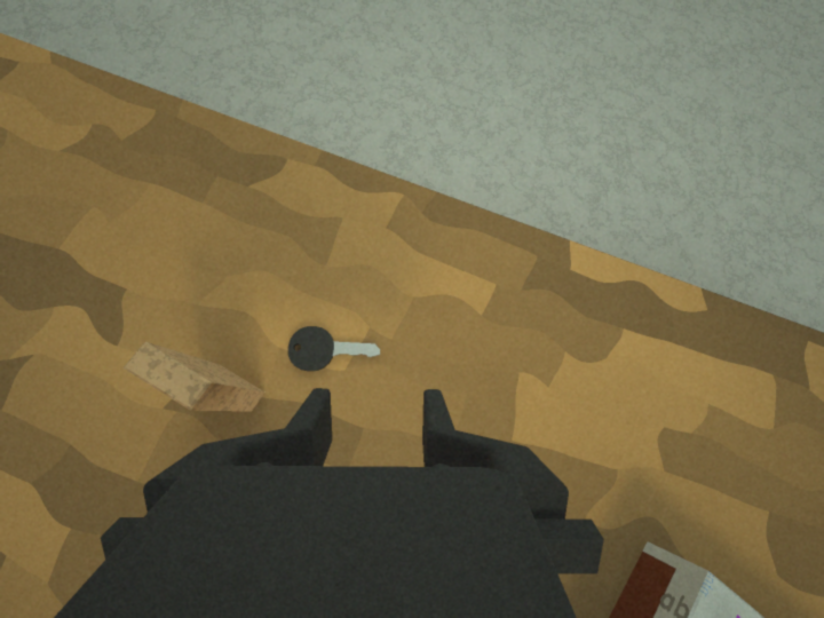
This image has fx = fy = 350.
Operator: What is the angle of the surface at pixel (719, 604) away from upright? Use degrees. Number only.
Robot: 90
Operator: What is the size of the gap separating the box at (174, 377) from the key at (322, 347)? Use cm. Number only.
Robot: 1.9
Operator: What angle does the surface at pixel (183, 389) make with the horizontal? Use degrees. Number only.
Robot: 0
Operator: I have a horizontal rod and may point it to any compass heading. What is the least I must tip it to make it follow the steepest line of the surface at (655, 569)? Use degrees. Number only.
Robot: 90
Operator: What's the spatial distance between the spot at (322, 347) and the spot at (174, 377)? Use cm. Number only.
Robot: 7.3
